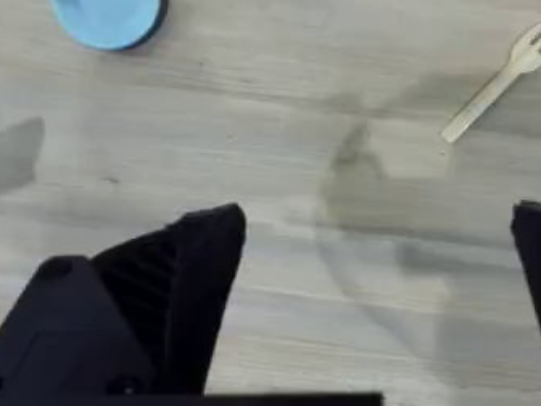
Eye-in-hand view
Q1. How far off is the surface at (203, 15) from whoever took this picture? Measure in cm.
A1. 44.6

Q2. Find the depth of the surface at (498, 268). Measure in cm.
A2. 43.5

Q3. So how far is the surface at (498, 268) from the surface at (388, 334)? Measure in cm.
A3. 10.0

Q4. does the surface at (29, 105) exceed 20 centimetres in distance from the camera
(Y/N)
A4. Y

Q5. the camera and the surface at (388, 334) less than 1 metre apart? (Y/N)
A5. Y

